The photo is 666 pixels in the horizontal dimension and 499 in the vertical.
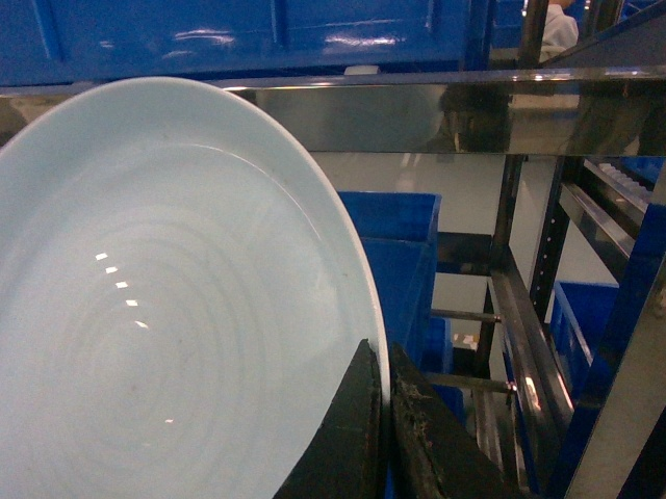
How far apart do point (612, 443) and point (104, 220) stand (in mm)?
361

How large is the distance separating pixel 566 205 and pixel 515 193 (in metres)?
0.139

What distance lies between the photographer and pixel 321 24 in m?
0.263

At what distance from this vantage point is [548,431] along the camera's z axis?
51.6 cm

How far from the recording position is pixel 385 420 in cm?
8.6

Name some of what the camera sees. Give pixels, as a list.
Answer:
- steel rail (446, 114)
- blue tray (390, 276)

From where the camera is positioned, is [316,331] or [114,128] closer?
[316,331]

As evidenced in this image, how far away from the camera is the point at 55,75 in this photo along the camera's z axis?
330 millimetres

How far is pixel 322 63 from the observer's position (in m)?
0.273

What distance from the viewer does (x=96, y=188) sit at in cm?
14.5

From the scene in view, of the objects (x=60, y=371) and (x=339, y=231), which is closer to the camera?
(x=339, y=231)

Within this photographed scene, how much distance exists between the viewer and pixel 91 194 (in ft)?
0.479

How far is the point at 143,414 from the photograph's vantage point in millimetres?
129

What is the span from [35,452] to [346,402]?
0.120 metres

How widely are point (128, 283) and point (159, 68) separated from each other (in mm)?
233

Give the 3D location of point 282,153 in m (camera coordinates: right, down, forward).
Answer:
(-0.014, -0.026, 0.104)

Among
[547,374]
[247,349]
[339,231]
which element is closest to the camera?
[339,231]

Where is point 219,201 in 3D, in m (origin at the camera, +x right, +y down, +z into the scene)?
(-0.037, -0.018, 0.127)
